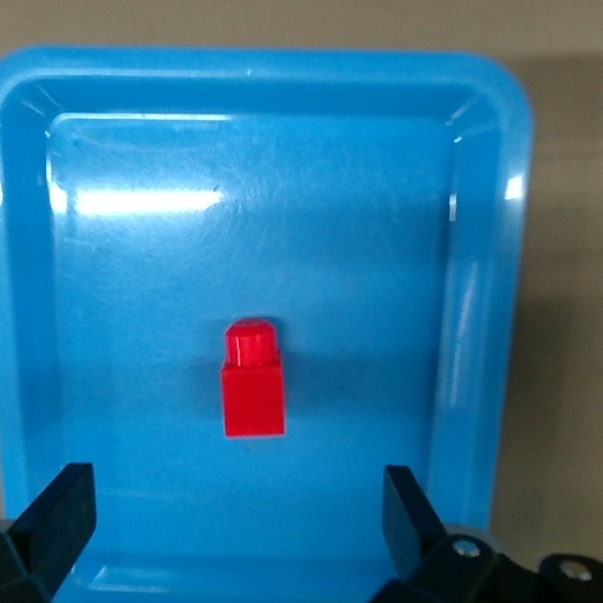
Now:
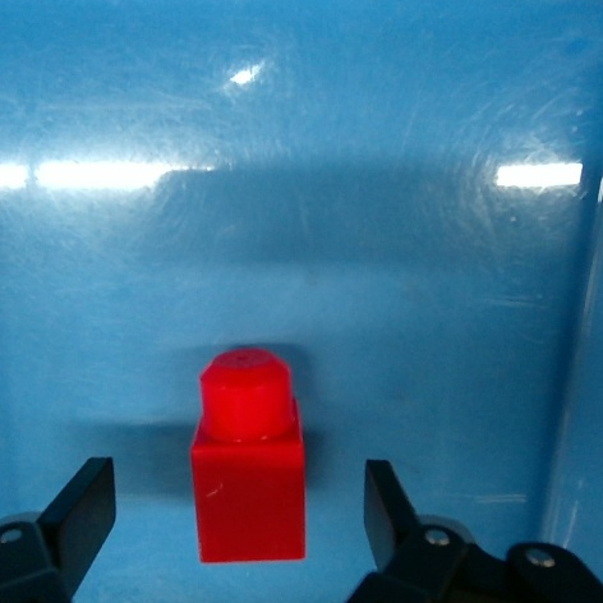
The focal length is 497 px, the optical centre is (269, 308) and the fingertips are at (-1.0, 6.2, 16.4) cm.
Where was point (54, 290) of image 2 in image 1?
[139, 286]
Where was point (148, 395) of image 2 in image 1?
[193, 349]
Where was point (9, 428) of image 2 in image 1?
[110, 370]
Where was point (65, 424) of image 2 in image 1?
[144, 367]
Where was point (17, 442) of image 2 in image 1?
[114, 379]
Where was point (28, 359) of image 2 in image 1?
[123, 328]
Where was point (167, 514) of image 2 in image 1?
[204, 423]
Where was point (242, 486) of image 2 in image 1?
[249, 391]
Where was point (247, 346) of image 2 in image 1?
[251, 317]
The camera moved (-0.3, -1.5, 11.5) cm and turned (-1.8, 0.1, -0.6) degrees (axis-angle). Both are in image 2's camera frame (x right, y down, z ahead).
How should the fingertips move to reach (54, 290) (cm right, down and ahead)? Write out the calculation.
Same point in image 1: (139, 286)
Lens distortion: small
Corrected for the turn = (139, 286) rotated by (1.8, -0.1, 0.6) degrees = (138, 269)
Shift in x = 138 − 54 = 84 px
Pixels from centre = 138 − 269 = -131 px
Depth = (focal length × move right − pixels from centre × move ahead) / shift = (497 × (-0.3) − (-131) × 11.5) / 84 = (-149.1 − (-1506.5)) / 84 = 1357.4 / 84 = 16.2 cm
Right of the camera = (x − centre x) × depth / focal length = (54 − 269) × 16.2 / 497 = -7.0 cm
Down from the camera = (y − centre y) × depth / focal length = (290 − 308) × 16.2 / 497 = -0.6 cm
Offset = (right, down, depth) − fingertips = (-7.0, -0.6, 16.2) − (-1.0, 6.2, 16.4) = (-6.0, -6.8, -0.2) cm
Between the fingers? no
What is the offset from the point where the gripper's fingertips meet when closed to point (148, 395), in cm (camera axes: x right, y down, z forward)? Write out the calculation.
Same point in image 1: (193, 349)
Lens distortion: small
Corrected for the turn = (193, 349) rotated by (1.8, -0.1, 0.6) degrees = (192, 333)
Shift in y = 333 − 395 = -62 px
Pixels from centre = 333 − 308 = 25 px
Depth = (focal length × move down − pixels from centre × move ahead) / shift = (497 × (-1.5) − 25 × 11.5) / (-62) = (-745.5 − 287.5) / (-62) = -1033 / (-62) = 16.7 cm
Right of the camera = (x − centre x) × depth / focal length = (148 − 269) × 16.7 / 497 = -4.1 cm
Down from the camera = (y − centre y) × depth / focal length = (395 − 308) × 16.7 / 497 = 2.9 cm
Offset = (right, down, depth) − fingertips = (-4.1, 2.9, 16.7) − (-1.0, 6.2, 16.4) = (-3.1, -3.3, 0.3) cm
Between the fingers? no
